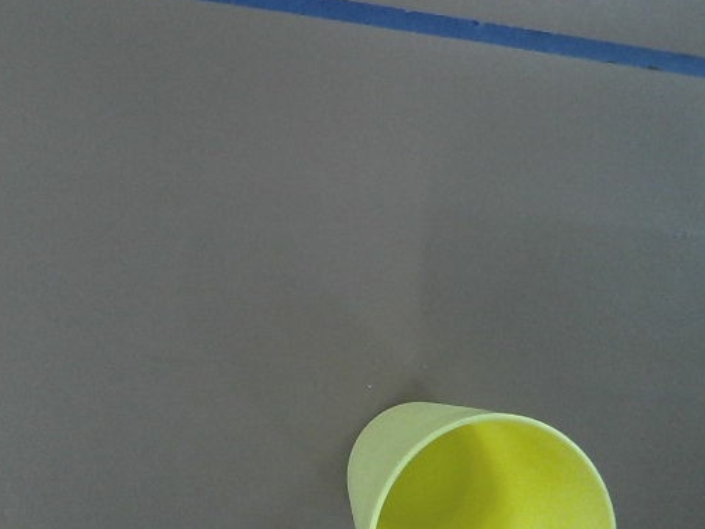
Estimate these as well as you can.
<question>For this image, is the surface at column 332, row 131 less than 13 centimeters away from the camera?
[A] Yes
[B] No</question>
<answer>B</answer>
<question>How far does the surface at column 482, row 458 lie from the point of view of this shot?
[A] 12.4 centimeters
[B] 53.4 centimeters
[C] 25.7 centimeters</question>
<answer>C</answer>
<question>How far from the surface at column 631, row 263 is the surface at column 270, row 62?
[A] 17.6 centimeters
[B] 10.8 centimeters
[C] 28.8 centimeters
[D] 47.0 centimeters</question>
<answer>A</answer>
